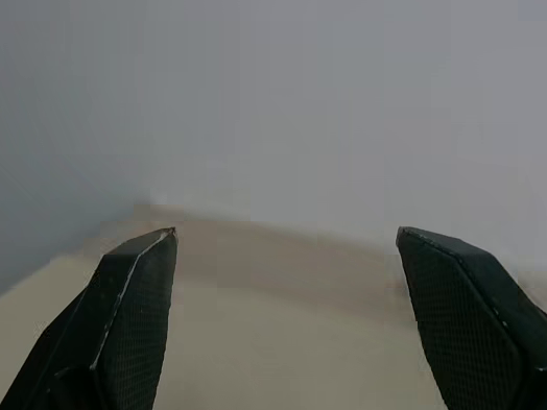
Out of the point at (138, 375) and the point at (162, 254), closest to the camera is the point at (138, 375).
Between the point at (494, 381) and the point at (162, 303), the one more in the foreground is the point at (494, 381).
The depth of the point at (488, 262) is 3.0 in.
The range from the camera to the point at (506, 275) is 2.8 in.
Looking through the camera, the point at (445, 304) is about 3.1 in away.
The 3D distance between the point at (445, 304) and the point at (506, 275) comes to 0.5 in.
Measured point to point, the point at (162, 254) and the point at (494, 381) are 2.6 in apart.
